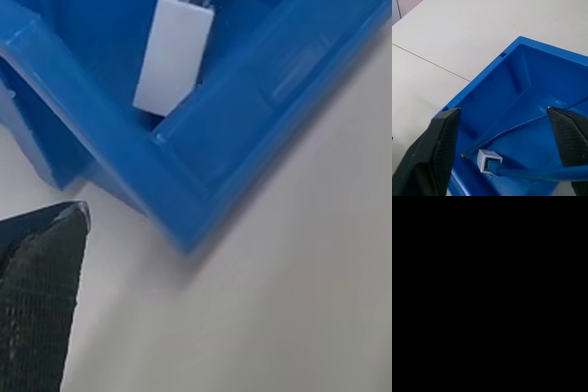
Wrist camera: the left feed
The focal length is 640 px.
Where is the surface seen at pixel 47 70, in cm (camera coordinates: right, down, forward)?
(-3.2, -2.7, 13.9)

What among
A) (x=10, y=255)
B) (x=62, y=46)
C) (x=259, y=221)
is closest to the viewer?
(x=10, y=255)

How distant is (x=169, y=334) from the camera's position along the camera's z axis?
0.180m

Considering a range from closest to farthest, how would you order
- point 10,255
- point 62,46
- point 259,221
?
point 10,255
point 62,46
point 259,221

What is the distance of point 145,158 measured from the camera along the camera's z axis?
151 millimetres

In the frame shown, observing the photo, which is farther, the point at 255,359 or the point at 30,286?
the point at 255,359

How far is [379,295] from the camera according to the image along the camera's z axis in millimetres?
174

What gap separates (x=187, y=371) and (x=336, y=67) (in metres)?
0.097

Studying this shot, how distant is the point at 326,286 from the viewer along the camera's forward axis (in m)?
0.179

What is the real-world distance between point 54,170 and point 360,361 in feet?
0.333

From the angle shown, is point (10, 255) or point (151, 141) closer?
point (10, 255)

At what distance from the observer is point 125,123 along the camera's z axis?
0.487ft

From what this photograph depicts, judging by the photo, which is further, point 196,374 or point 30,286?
point 196,374

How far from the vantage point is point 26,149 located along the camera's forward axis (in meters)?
0.192

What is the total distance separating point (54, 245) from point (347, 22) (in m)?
0.130

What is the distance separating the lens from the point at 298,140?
0.680 feet

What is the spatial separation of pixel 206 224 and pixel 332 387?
0.053 meters

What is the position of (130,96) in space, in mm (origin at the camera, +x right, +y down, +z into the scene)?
(-23, -35, 226)

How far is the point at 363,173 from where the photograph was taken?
0.196m

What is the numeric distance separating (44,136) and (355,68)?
10.8cm

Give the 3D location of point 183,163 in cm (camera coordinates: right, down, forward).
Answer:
(-0.3, -0.8, 16.0)

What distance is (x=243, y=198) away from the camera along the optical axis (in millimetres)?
200

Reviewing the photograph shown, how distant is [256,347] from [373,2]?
0.363ft
